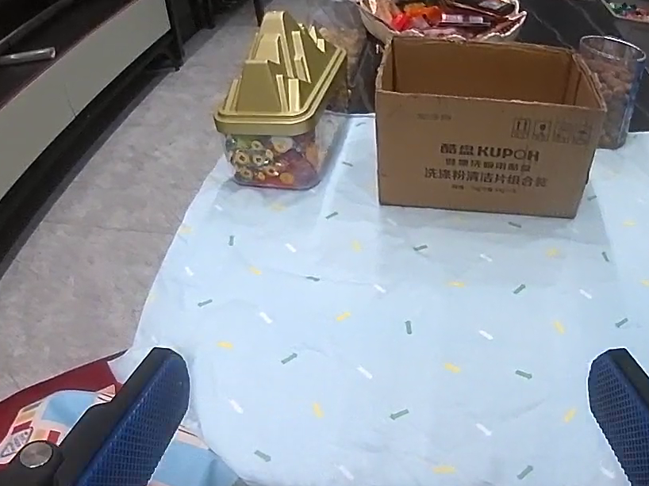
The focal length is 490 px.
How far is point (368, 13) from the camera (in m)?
0.71
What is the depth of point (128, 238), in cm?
111.7
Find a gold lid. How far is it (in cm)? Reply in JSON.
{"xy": [290, 70], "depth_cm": 54.4}
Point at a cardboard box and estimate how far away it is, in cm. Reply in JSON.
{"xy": [480, 128], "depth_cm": 47.3}
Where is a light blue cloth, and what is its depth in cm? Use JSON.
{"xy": [392, 367], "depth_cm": 40.9}
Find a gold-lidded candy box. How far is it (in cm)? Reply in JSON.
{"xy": [277, 120], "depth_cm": 52.4}
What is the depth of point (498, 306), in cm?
45.6
